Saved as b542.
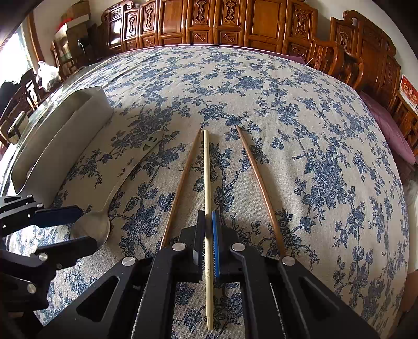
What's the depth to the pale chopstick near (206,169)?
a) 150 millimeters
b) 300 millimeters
a) 150 millimeters
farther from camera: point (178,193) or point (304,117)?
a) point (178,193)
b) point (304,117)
b) point (304,117)
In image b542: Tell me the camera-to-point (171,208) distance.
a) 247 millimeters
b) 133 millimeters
b) 133 millimeters
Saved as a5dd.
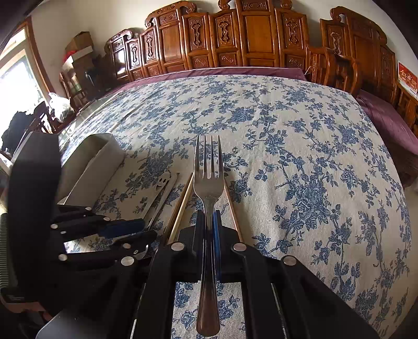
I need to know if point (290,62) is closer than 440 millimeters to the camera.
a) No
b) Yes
a) No
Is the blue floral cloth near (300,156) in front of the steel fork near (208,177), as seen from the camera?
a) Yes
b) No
b) No
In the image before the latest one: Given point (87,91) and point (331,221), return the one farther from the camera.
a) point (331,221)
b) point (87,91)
b) point (87,91)
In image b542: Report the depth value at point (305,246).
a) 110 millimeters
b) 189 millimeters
a) 110 millimeters
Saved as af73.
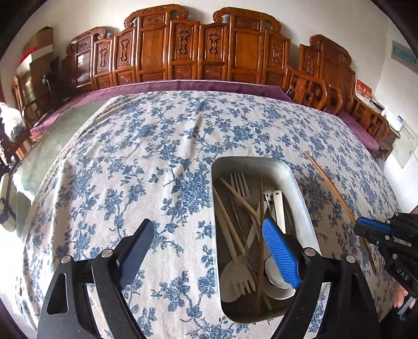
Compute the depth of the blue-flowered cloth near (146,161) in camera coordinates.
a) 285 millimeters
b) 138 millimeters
a) 285 millimeters
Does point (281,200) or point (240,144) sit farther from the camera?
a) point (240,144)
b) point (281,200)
a) point (240,144)
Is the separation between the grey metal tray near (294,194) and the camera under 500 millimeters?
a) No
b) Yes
b) Yes
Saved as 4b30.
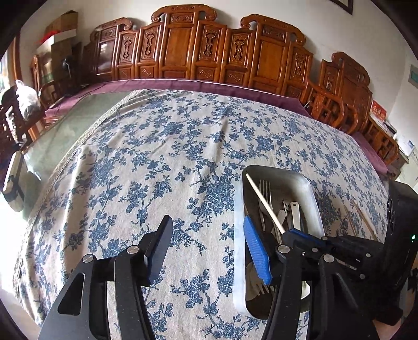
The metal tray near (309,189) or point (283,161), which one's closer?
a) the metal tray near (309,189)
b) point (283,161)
a) the metal tray near (309,189)
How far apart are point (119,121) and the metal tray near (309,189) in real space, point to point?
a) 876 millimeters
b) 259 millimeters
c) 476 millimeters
c) 476 millimeters
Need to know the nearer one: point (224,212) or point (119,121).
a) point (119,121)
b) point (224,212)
b) point (224,212)
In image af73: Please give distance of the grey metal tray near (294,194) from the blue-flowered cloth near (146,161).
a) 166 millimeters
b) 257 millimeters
b) 257 millimeters
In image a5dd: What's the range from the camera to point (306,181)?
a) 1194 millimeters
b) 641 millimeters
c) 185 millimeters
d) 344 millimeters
c) 185 millimeters
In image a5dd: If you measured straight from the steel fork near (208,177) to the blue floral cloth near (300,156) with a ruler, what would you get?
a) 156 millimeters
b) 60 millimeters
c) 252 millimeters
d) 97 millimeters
a) 156 millimeters
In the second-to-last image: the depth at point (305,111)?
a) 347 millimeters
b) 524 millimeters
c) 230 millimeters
b) 524 millimeters
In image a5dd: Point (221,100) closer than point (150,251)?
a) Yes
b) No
b) No
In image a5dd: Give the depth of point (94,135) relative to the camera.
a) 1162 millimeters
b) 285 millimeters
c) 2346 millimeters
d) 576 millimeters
b) 285 millimeters
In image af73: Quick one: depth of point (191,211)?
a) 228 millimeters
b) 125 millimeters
a) 228 millimeters
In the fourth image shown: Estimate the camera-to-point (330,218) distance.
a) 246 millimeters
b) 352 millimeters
a) 246 millimeters
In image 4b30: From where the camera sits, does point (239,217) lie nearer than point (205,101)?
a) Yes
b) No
a) Yes
